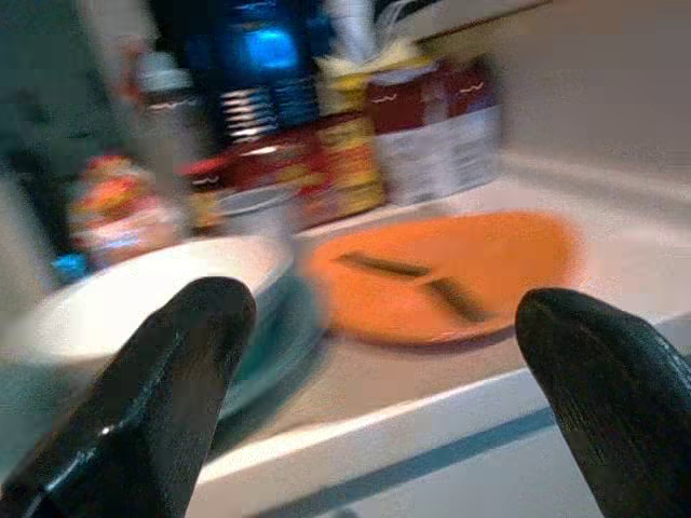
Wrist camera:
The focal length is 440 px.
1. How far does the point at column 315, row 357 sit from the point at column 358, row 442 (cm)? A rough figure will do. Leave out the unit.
7
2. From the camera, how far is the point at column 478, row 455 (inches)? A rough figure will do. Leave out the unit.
12
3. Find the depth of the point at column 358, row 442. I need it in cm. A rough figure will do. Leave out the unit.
24
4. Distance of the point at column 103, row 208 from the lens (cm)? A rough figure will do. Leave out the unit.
51
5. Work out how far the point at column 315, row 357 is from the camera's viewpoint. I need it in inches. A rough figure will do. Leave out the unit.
12
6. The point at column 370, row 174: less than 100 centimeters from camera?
yes
